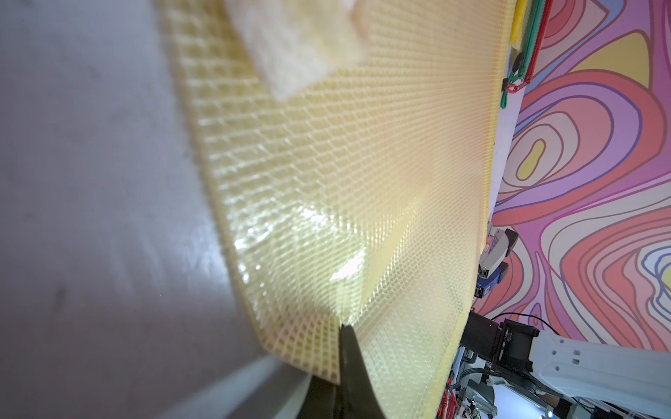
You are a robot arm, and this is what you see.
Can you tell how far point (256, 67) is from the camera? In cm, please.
It's 4.2 cm away.

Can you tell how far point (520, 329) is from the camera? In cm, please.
It's 39.0 cm away.

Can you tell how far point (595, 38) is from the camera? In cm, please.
It's 45.6 cm away.

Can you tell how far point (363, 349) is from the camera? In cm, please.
It's 11.4 cm away.

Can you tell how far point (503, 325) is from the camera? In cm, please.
It's 40.7 cm away.

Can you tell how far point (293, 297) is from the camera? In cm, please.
It's 7.1 cm away.

